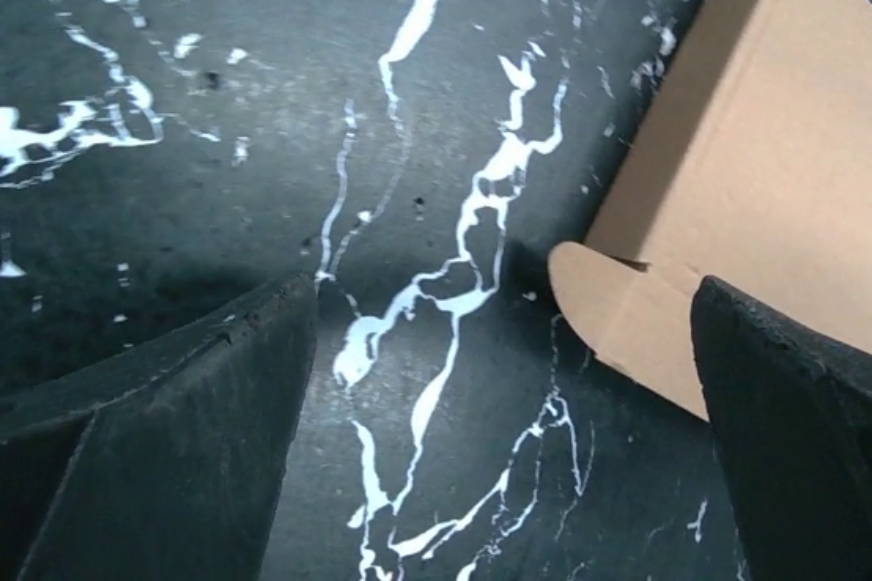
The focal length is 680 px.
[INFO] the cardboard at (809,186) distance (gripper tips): 0.137 m
